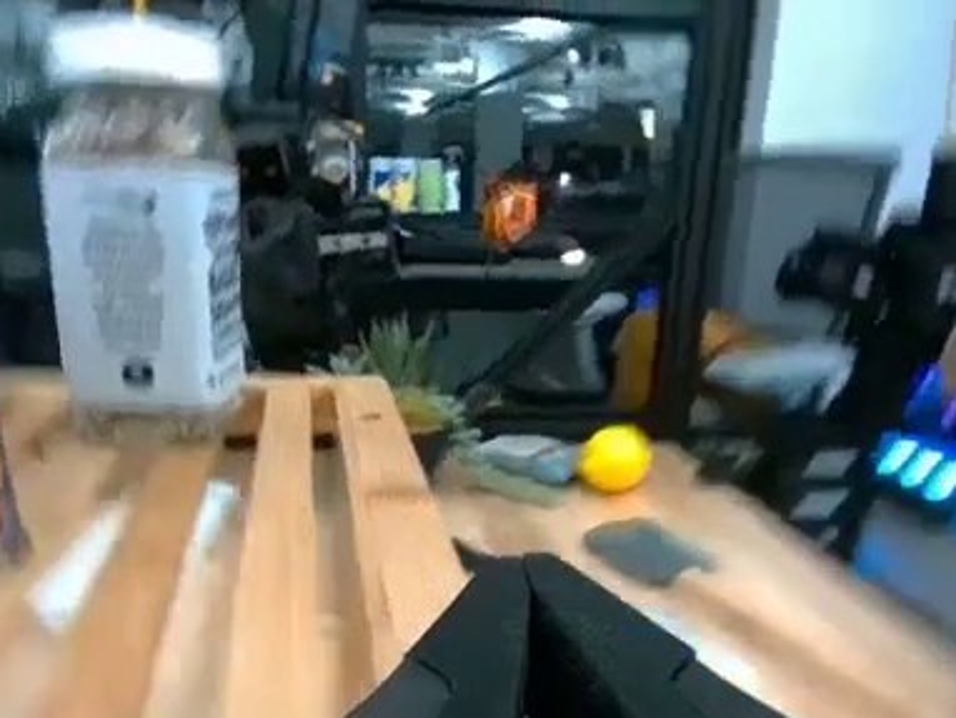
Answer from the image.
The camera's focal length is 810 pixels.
Q: Distance the end effector must still advance to draw level with the white lid in centimeters?
A: 12.8cm more.
Q: L/R offset to the white lid from the tips in centimeters?
A: Estimate: 9.1cm to the left.
Q: In the image, to point at the white lid, up or down for the end effector?
A: That's a move up.
